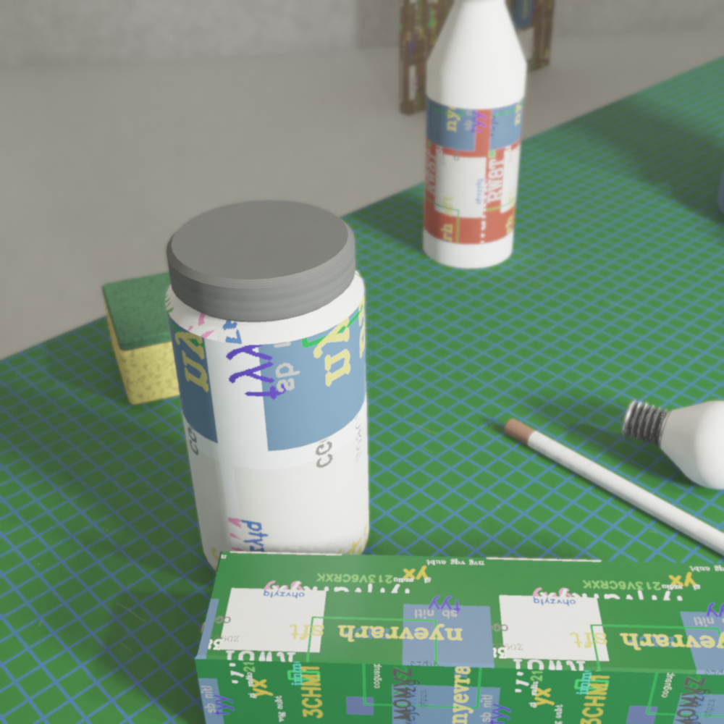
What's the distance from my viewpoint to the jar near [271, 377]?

0.299 meters

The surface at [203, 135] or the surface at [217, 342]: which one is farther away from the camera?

The surface at [203, 135]

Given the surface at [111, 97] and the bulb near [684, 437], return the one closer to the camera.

The bulb near [684, 437]

